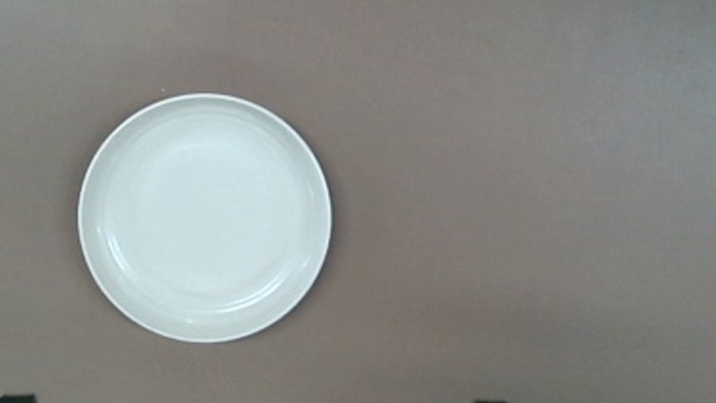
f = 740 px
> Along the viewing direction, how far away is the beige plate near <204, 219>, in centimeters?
About 60.0 cm.
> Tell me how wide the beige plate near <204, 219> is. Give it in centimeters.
About 20.1 cm.
